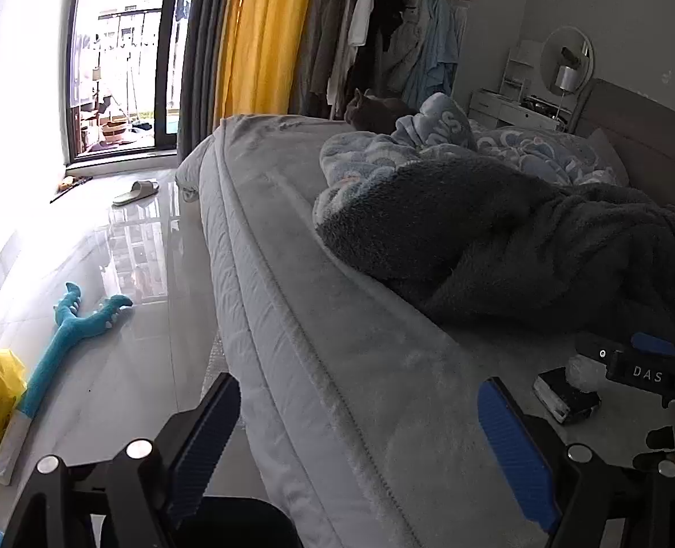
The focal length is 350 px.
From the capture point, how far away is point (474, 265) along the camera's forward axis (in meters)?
0.311

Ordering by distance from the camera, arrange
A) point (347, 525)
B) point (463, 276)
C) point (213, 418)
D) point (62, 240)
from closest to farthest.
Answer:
point (213, 418) → point (347, 525) → point (463, 276) → point (62, 240)

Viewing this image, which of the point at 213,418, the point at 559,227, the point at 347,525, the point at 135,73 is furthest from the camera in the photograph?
the point at 135,73

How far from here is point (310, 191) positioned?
1.795 ft

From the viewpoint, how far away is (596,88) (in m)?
1.508

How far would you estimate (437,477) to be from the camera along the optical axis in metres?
0.204

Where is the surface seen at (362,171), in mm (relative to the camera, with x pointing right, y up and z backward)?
(32, 135, -451)

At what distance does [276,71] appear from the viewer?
1.616 m

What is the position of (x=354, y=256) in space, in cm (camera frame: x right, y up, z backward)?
(1.7, 1.8, -36.6)

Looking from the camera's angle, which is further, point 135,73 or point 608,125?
point 135,73

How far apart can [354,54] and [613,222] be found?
1533 millimetres

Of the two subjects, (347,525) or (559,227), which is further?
(559,227)

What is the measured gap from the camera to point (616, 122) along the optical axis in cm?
139.9

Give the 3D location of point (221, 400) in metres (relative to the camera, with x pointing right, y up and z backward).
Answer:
(-0.036, -0.038, -0.098)

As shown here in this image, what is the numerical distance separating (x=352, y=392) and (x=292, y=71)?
6.023 feet

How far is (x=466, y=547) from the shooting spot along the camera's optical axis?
0.524 feet

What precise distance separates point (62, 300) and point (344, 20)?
1.664 metres

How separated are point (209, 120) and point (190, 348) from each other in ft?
4.201

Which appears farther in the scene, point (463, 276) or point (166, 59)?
point (166, 59)

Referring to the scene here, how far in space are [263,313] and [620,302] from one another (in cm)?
47.0

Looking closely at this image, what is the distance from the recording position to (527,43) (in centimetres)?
192.6

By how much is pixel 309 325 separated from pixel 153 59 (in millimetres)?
2138

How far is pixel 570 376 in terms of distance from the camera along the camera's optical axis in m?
0.268
